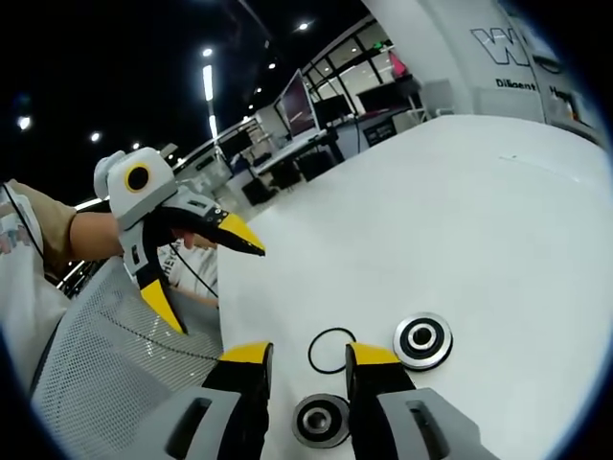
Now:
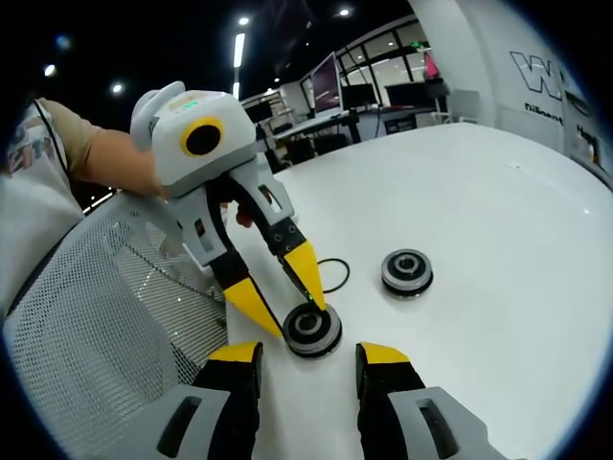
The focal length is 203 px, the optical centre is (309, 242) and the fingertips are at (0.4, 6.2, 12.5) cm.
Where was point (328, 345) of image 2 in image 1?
[340, 441]
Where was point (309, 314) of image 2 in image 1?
[317, 411]
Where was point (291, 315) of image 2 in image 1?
[298, 410]
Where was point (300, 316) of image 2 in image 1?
[307, 413]
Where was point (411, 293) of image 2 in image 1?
[430, 368]
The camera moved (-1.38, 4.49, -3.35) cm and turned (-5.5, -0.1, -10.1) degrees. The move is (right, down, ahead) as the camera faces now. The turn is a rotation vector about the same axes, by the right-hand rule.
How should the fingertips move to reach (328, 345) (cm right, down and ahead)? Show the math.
Same point in image 1: (340, 441)
Lens distortion: too large to triangulate
Estimated depth ≈ 12.1 cm
Right of the camera ≈ 1.3 cm
Down from the camera ≈ 6.8 cm
Offset = (right, down, depth) − fingertips = (1.3, 6.8, 12.1) − (0.4, 6.2, 12.5) = (0.9, 0.6, -0.4) cm
Is that point where the fingertips would close? yes
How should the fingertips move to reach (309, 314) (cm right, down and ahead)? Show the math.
Same point in image 1: (317, 411)
Lens distortion: too large to triangulate
Estimated depth ≈ 13.8 cm
Right of the camera ≈ 0.1 cm
Down from the camera ≈ 5.1 cm
Offset = (right, down, depth) − fingertips = (0.1, 5.1, 13.8) − (0.4, 6.2, 12.5) = (-0.3, -1.1, 1.3) cm
Is that point where the fingertips would close? maybe
